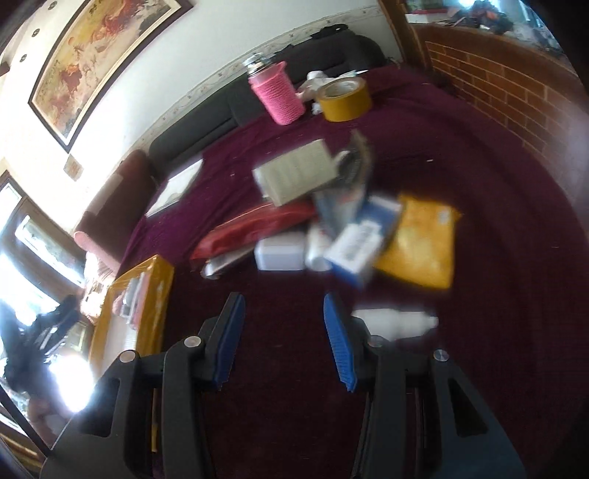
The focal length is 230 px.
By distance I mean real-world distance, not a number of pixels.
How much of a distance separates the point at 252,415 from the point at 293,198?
20.8 cm

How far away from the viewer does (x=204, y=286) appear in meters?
0.290

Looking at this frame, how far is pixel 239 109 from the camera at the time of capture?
123.6 centimetres

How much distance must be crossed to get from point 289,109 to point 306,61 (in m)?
1.029

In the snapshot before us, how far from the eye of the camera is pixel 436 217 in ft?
0.517

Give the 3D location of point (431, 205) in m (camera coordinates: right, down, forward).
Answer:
(0.128, -0.032, 0.165)

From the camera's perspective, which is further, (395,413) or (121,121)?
(121,121)

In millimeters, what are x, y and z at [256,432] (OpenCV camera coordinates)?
(-24, 165, 145)

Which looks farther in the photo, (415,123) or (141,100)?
(141,100)

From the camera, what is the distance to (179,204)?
516 mm

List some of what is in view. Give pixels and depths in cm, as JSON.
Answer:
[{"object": "yellow packet", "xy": [420, 243], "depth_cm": 15.7}, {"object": "flat red soft pouch", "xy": [254, 230], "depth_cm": 22.8}]

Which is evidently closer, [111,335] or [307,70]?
[111,335]

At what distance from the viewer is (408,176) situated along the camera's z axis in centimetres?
22.3

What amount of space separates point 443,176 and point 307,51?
4.535ft

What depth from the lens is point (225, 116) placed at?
1.288m

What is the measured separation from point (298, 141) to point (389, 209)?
0.276 metres

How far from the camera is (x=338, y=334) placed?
3.22 inches

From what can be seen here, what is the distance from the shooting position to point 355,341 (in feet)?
0.240
